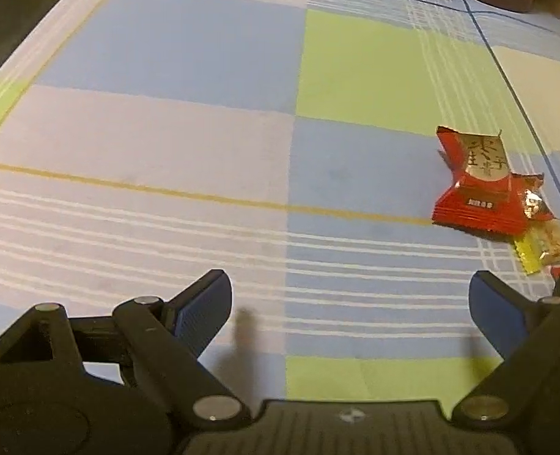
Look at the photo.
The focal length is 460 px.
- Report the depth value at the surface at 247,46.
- 304 mm.
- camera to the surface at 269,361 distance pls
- 175 mm.
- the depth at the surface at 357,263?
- 208 mm.
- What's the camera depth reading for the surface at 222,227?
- 211 mm.
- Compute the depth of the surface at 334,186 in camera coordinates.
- 235 mm.
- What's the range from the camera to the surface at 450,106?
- 293 mm.
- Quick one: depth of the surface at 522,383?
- 65 mm.
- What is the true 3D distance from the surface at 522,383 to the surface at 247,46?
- 291 mm.
